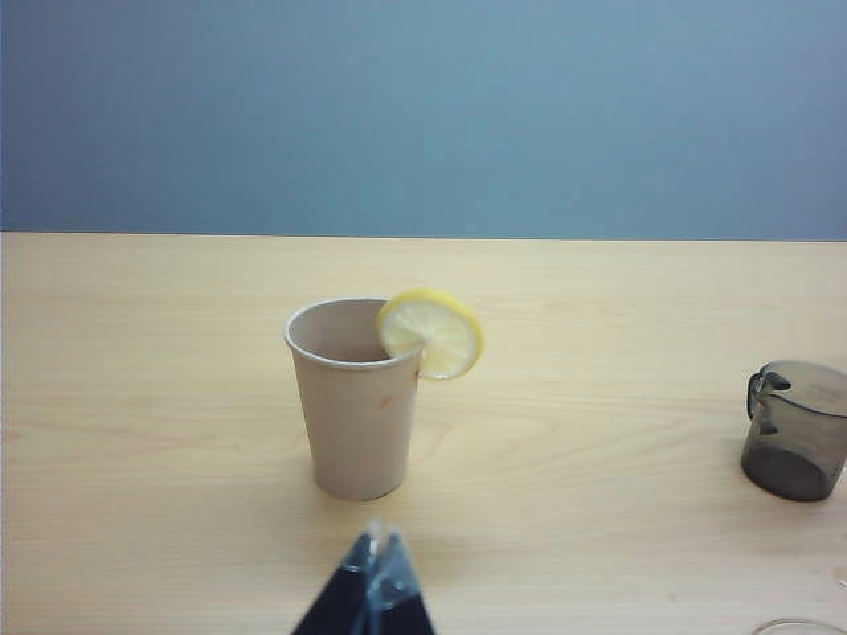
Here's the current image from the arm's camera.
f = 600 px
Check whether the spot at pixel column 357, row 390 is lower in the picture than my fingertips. No.
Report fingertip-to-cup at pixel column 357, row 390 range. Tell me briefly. I'd put it at 19.4 centimeters.
